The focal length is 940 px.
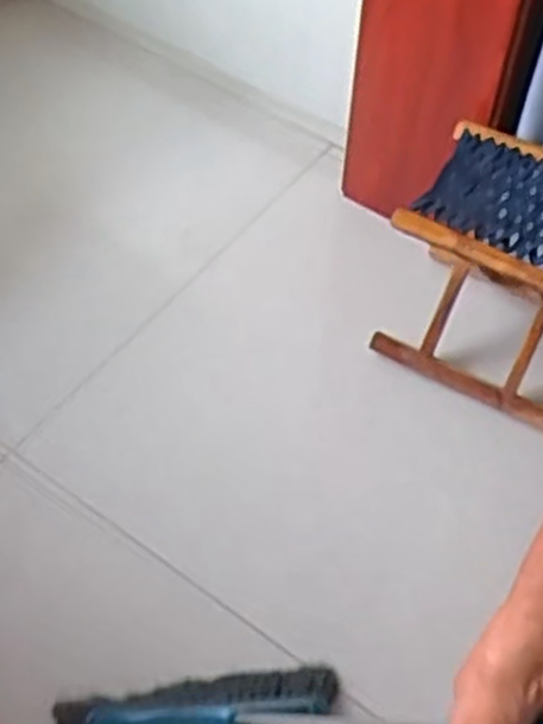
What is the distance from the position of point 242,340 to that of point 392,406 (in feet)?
0.868

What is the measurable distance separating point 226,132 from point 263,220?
405 mm

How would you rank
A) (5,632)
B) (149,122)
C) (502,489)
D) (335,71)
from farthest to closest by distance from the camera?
1. (149,122)
2. (335,71)
3. (502,489)
4. (5,632)

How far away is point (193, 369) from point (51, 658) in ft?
1.584

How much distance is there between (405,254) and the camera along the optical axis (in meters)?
1.650

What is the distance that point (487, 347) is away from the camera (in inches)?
60.52

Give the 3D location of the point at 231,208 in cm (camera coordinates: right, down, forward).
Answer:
(-8.8, -33.6, 204.7)

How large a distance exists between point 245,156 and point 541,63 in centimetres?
80.9

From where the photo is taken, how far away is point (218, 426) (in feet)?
4.719

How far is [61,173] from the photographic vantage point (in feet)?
6.912

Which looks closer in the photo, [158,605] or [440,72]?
[158,605]

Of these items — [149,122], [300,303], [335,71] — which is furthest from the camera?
[149,122]

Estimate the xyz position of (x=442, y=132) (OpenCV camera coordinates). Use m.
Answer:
(0.290, -0.390, 1.574)

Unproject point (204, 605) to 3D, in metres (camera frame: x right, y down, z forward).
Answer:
(-0.088, 0.326, 1.279)

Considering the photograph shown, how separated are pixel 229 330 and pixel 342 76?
0.615 meters

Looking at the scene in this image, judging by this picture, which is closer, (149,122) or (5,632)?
(5,632)

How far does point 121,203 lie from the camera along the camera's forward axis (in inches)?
82.59

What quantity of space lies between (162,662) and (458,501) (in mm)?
472

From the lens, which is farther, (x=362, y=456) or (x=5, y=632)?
(x=362, y=456)

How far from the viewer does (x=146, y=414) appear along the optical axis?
1444 mm

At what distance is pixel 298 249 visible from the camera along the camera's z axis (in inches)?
64.54

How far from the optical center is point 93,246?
6.953 feet

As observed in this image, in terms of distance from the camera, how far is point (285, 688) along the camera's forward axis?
47.33 inches
